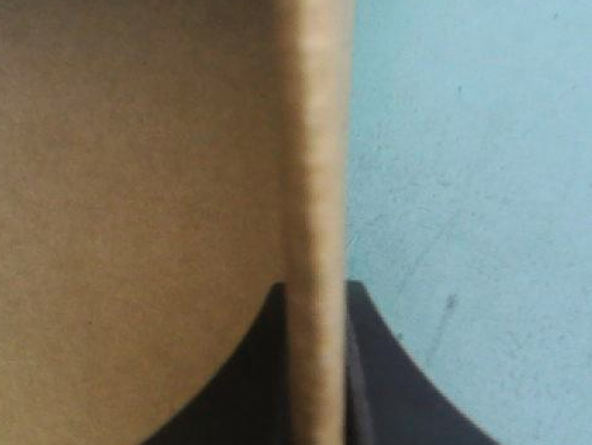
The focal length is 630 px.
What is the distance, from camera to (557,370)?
0.385 metres

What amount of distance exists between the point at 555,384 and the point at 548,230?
0.093 meters

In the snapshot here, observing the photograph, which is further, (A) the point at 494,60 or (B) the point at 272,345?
(A) the point at 494,60

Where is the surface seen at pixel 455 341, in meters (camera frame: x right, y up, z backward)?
(0.098, -0.072, -0.394)

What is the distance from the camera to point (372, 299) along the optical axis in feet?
1.321

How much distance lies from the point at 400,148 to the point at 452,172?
3.8 cm

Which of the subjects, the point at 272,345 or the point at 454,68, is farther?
the point at 454,68

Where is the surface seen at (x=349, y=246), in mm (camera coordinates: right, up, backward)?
(35, -15, -410)

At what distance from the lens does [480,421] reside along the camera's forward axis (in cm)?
38.3

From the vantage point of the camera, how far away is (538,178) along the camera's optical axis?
41.0cm

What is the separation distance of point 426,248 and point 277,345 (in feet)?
1.059

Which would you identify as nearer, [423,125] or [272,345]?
[272,345]

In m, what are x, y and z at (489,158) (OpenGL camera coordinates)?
(0.130, 0.043, -0.416)

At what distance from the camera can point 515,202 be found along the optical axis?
409mm

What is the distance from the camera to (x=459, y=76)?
16.92 inches

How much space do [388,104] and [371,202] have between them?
0.071 meters

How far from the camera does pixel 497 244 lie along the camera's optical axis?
404mm

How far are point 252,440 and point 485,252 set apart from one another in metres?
0.354

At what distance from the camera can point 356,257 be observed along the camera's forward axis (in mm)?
409

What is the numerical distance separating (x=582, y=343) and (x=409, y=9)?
9.89 inches

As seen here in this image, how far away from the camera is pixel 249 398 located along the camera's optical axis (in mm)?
82
